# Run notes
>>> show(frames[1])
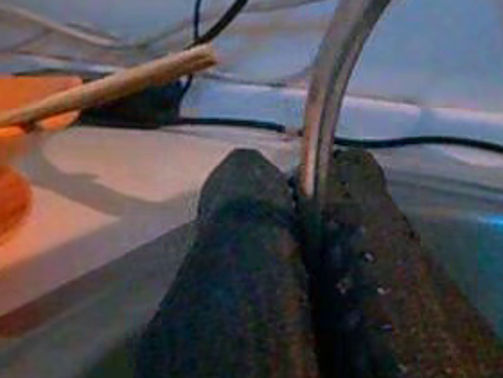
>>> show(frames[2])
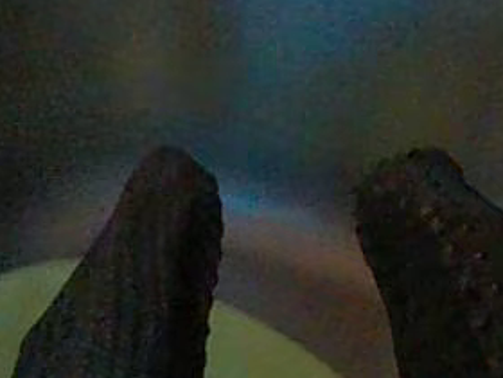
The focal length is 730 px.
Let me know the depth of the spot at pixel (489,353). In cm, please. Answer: 6.7 centimeters
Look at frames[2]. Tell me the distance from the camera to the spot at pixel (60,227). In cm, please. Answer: 34.3 centimeters
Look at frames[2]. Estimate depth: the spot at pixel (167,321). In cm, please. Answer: 6.9 centimeters
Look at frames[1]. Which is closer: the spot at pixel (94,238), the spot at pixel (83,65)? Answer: The spot at pixel (94,238)
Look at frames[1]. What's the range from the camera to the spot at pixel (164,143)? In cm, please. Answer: 52.4 centimeters
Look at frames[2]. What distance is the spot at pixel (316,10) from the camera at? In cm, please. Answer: 33.5 centimeters
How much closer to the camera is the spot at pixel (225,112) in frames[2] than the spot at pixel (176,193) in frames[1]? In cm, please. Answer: 5.8 centimeters
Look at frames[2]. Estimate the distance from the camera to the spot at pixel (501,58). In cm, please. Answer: 32.5 centimeters
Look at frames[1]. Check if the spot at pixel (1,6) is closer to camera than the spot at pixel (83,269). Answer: No
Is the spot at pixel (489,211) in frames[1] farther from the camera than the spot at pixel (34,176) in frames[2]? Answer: Yes
